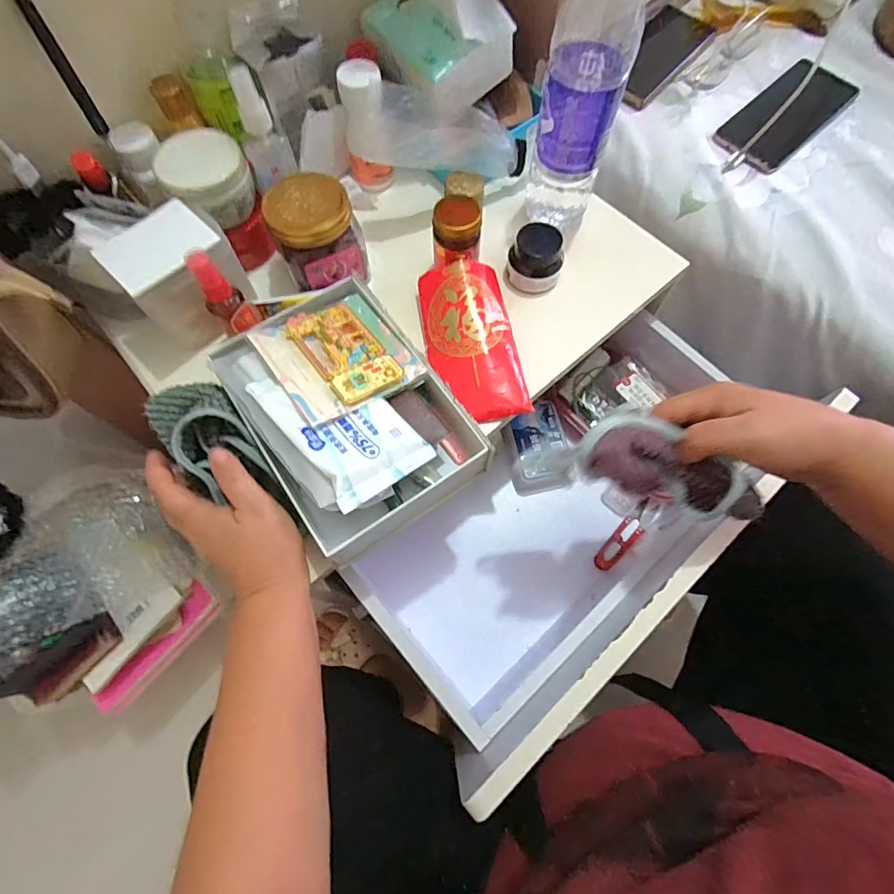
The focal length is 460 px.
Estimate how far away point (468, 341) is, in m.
0.40
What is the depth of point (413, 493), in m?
0.33
